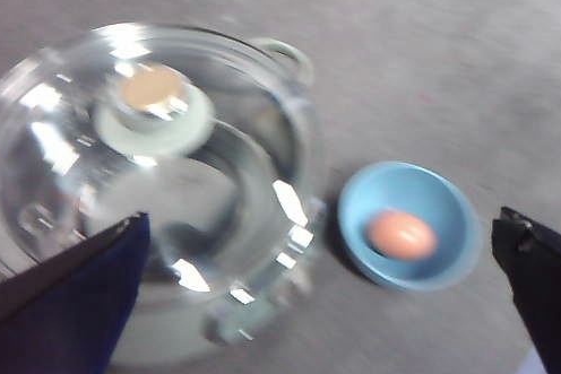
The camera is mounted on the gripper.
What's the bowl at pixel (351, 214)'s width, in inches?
5.1 inches

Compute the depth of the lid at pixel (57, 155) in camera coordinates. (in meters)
0.365 meters

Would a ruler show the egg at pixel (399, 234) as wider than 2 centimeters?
yes

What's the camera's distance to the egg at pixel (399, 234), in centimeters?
47.5 centimeters

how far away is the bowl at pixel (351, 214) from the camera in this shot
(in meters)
0.478 meters

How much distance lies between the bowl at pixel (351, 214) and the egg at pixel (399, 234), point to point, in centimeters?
4.8 centimeters

